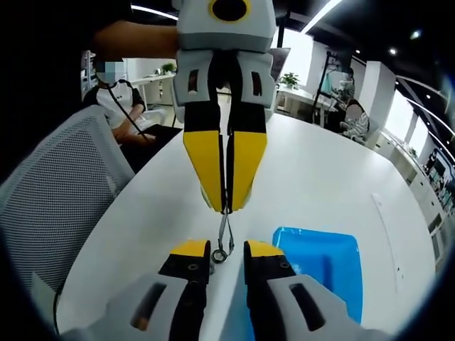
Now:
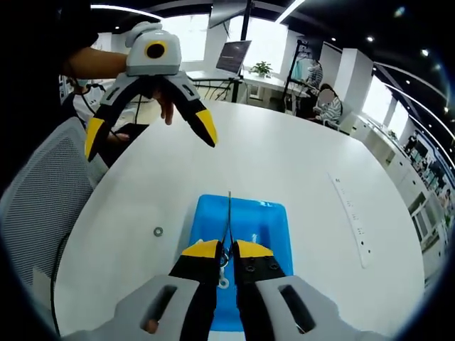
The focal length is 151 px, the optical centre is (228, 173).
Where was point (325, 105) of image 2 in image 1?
[353, 121]
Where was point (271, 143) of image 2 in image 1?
[320, 160]
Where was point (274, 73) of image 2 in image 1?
[300, 85]
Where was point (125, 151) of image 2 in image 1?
[157, 155]
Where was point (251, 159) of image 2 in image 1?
[305, 178]
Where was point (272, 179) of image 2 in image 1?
[328, 203]
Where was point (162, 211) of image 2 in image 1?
[211, 240]
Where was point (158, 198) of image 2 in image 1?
[205, 222]
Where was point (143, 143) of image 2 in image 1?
[180, 148]
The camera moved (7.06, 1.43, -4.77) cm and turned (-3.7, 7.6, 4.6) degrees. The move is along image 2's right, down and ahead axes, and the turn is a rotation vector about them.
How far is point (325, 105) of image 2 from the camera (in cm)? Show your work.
In image 1: (353, 121)
Lens distortion: too large to triangulate
Estimated depth ≈ 165.0 cm
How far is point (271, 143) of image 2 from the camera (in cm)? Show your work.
In image 1: (320, 160)
Lens distortion: too large to triangulate
Estimated depth ≈ 44.0 cm
